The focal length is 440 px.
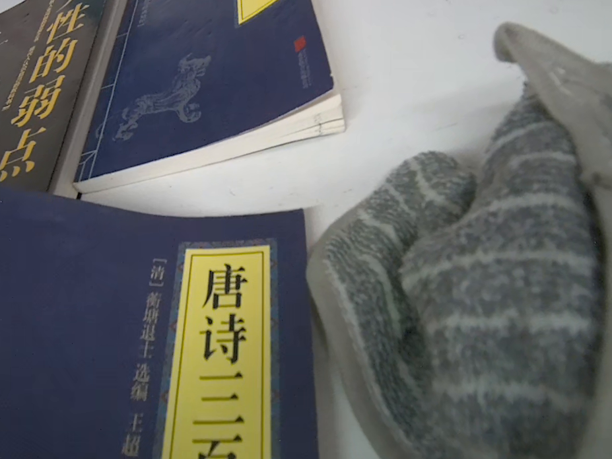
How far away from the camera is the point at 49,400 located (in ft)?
0.33

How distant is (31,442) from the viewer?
0.09 metres

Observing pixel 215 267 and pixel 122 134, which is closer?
pixel 215 267

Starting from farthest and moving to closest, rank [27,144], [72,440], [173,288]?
[27,144]
[173,288]
[72,440]

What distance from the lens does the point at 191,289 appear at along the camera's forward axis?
129 mm

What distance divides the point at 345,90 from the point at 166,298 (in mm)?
91

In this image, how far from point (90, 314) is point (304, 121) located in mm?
98

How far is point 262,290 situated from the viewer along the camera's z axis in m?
0.13

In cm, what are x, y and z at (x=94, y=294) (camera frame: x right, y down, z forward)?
(-6.4, 1.8, 12.6)

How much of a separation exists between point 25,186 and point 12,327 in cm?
7.6

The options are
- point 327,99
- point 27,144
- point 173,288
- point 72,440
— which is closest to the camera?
point 72,440

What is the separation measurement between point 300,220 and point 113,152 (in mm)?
101

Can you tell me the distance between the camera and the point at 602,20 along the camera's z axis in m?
0.16

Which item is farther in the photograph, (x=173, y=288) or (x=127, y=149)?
(x=127, y=149)

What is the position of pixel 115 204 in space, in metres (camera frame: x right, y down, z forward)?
(-0.084, -0.010, 0.184)

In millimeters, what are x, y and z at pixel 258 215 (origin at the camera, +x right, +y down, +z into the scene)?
(-17, -5, 147)

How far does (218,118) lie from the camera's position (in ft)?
0.58

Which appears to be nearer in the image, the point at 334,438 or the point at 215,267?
the point at 334,438

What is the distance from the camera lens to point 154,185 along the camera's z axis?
18.4cm

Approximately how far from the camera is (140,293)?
0.420ft

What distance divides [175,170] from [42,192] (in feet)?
0.17

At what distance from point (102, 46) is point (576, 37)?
199 mm

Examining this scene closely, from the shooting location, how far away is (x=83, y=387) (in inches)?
4.37
